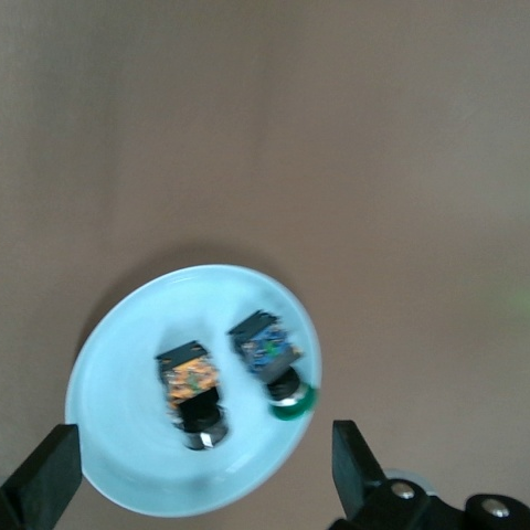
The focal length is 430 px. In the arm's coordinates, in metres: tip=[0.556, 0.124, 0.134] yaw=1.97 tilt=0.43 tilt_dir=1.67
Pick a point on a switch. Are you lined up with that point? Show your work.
Switch: pixel (191, 387)
Going straight down, the gripper lands at: (140, 325)
Offset right in the picture: about 0.025 m
Offset up in the picture: about -0.038 m
Picture right, in the arm's axes = (cos(yaw), sin(yaw)) = (cos(1.97), sin(1.97)) = (-0.389, 0.921)
Picture up, in the arm's axes = (-sin(yaw), cos(yaw)) = (-0.921, -0.389)
Move = offset right * picture right + offset up * picture up = 0.025 * (-0.389, 0.921) + (-0.038) * (-0.921, -0.389) = (0.025, 0.038) m
Goal = tip + move = (0.556, 0.124) + (0.025, 0.038) = (0.581, 0.162) m
Distance to move = sqrt(0.025^2 + 0.038^2) = 0.045 m
Lined up (within 0.02 m)? 0.045 >= 0.02, so no
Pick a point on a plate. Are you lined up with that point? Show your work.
Plate: pixel (117, 387)
Going straight down, the gripper lands at: (140, 325)
Offset right in the picture: about -0.018 m
Offset up in the picture: about -0.041 m
Picture right, in the arm's axes = (cos(yaw), sin(yaw)) = (cos(1.97), sin(1.97)) = (-0.389, 0.921)
Picture up, in the arm's axes = (-sin(yaw), cos(yaw)) = (-0.921, -0.389)
Move = offset right * picture right + offset up * picture up = -0.018 * (-0.389, 0.921) + (-0.041) * (-0.921, -0.389) = (0.045, -0.001) m
Goal = tip + move = (0.556, 0.124) + (0.045, -0.001) = (0.601, 0.123) m
Distance to move = sqrt(0.045^2 + (-0.001)^2) = 0.045 m
Lined up (within 0.02 m)? 0.045 >= 0.02, so no
